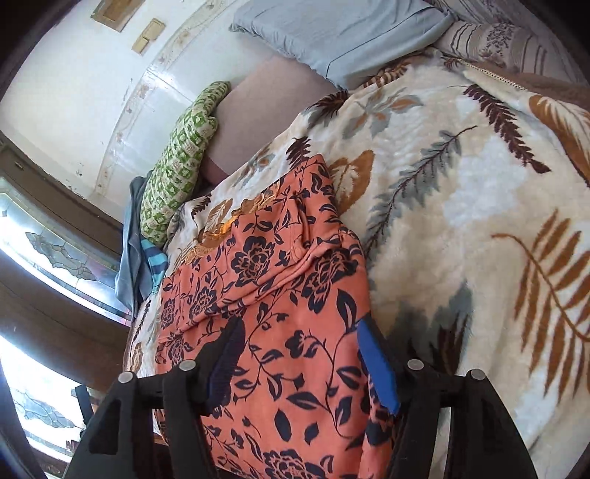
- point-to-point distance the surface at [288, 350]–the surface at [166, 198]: 69 cm
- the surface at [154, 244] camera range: 73 cm
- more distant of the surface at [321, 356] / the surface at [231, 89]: The surface at [231, 89]
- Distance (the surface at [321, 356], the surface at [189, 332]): 29 cm
